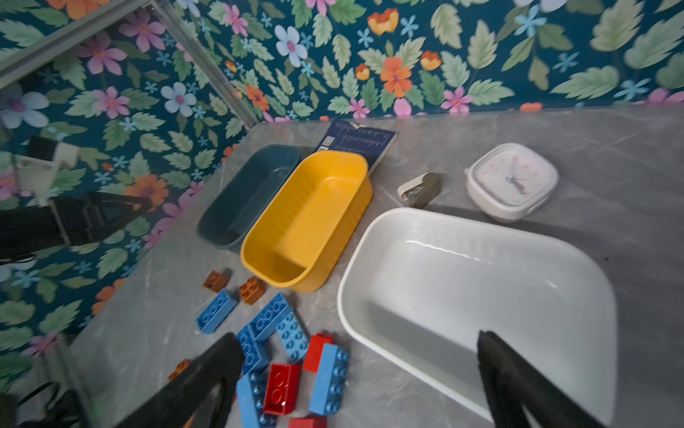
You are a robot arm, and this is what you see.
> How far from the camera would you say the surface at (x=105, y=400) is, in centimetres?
about 43.1 centimetres
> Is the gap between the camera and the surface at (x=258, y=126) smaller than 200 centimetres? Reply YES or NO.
YES
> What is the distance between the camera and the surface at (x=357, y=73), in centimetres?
about 54.8 centimetres
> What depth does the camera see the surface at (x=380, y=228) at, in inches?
about 13.3 inches
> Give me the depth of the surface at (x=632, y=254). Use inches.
about 10.3 inches
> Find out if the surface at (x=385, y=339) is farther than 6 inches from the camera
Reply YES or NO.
YES
